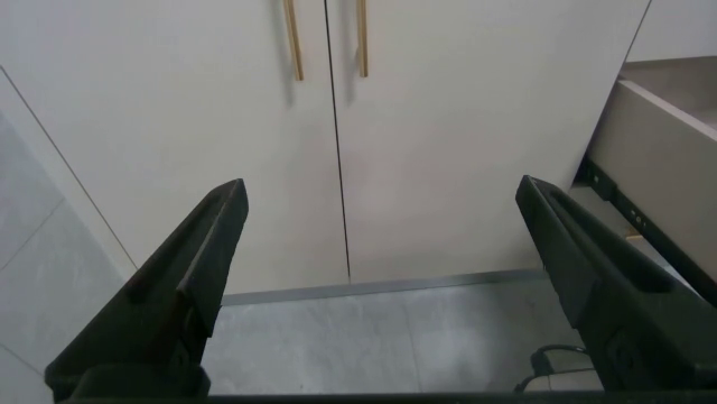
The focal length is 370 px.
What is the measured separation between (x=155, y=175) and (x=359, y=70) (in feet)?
1.163

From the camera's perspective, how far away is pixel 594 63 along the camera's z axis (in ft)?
1.518

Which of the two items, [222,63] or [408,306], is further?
[408,306]

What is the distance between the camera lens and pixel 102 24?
409mm

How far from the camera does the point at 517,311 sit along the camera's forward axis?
0.795 meters

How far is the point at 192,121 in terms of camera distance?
497 millimetres

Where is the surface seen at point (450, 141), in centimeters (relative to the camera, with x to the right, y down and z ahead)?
(13.8, -9.8, 52.5)

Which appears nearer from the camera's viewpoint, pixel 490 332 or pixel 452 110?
pixel 452 110

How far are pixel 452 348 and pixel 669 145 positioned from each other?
0.511m

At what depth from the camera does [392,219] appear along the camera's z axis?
2.024ft

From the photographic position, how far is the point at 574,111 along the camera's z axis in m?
0.511

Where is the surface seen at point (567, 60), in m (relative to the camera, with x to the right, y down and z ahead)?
(0.273, -0.193, 0.457)

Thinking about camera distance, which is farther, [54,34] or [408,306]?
[408,306]

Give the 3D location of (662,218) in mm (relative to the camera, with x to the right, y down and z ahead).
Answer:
(422, 12, 485)

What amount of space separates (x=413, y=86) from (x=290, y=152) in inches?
7.81

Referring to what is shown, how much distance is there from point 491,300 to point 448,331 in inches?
5.06

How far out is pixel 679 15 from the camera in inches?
16.98

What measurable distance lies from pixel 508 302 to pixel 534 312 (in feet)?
0.199

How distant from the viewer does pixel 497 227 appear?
2.150 ft

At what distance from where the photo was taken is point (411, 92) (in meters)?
0.468

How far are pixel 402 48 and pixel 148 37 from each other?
303mm
